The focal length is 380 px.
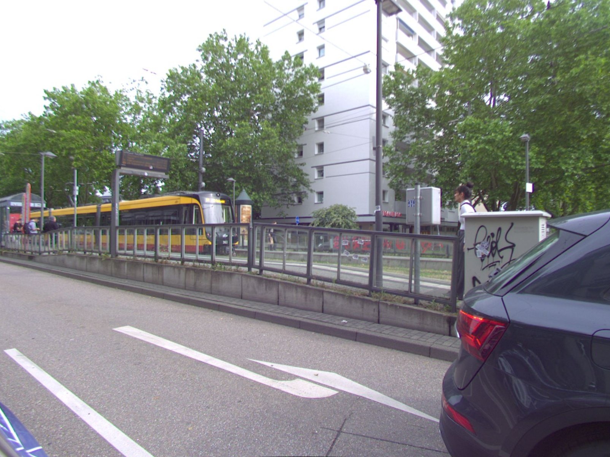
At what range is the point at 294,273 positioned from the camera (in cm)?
653

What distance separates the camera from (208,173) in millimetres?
39235

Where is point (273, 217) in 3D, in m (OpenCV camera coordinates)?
(-3.93, -1.36, 48.42)

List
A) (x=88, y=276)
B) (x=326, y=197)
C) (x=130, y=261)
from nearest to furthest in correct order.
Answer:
1. (x=130, y=261)
2. (x=88, y=276)
3. (x=326, y=197)

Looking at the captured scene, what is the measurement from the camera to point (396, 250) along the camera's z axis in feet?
57.3

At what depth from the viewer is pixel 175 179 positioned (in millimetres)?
36436

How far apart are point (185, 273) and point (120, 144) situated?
47502 millimetres

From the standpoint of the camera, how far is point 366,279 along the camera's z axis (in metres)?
6.79

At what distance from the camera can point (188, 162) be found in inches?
1630

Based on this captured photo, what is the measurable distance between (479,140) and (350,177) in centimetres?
1746

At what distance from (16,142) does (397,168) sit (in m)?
47.5

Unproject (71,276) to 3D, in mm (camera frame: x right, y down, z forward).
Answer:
(-7396, 1467, 12047)

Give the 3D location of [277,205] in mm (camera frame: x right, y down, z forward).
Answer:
(-2891, -2419, 40752)

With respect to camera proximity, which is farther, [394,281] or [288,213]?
[288,213]

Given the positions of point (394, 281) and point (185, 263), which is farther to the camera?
point (185, 263)

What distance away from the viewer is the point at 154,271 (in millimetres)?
9537

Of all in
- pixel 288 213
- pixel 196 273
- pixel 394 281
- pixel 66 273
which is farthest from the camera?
pixel 288 213

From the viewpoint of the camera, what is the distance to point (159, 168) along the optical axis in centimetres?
1251

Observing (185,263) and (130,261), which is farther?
(130,261)

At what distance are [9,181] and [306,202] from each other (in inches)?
1804

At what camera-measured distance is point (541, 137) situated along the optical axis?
25.4 meters

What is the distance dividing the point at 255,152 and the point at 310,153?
11.0 metres

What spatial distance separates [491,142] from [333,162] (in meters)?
20.2
